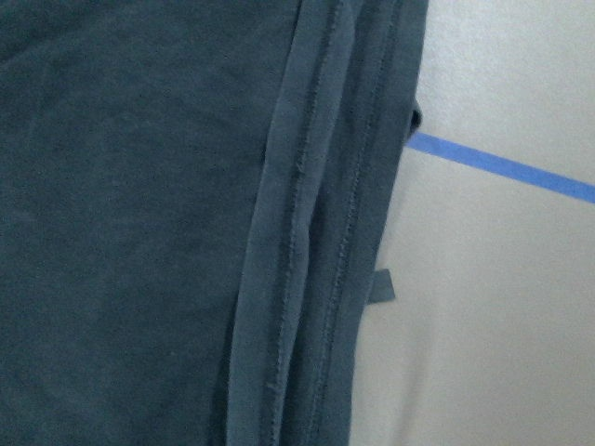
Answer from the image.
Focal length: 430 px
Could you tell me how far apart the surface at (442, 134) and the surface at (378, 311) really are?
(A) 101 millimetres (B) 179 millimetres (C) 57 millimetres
A
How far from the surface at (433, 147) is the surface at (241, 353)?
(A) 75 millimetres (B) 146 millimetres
B
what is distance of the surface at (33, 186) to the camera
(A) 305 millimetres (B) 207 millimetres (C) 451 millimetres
B
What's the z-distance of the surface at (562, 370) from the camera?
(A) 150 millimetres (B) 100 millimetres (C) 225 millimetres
C
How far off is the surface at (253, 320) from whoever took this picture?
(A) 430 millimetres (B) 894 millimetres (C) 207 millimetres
C
